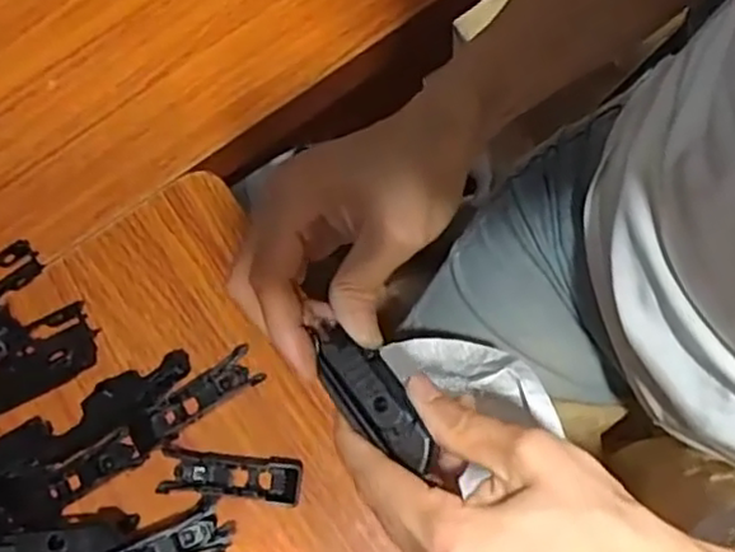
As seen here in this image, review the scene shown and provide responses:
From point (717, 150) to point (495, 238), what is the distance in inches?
8.20

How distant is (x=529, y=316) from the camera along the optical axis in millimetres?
491

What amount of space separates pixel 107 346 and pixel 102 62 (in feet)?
0.535

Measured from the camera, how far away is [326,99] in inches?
17.17

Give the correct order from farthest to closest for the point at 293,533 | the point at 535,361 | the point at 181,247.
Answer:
1. the point at 535,361
2. the point at 181,247
3. the point at 293,533

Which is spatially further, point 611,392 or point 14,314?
point 611,392

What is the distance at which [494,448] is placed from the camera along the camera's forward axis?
0.274 metres

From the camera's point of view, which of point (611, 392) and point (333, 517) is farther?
point (611, 392)

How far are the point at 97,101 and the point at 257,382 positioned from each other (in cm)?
18.9

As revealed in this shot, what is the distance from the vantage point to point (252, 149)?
429 millimetres

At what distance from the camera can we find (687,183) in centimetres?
34.1

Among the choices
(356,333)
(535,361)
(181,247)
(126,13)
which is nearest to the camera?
(356,333)

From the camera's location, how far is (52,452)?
37.2cm

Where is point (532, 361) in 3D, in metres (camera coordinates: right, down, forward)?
(0.106, 0.055, 0.495)

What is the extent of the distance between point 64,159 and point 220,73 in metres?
0.098

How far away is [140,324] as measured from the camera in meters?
0.392

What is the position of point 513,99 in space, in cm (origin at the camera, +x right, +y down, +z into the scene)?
(6.2, -7.5, 32.7)

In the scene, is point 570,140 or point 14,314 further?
point 570,140

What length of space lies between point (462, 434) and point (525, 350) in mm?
225

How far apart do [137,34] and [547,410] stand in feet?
1.001

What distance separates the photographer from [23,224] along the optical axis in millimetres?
416

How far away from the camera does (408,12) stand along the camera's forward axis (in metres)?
0.421

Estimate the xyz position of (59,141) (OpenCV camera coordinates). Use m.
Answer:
(-0.172, -0.075, 0.427)
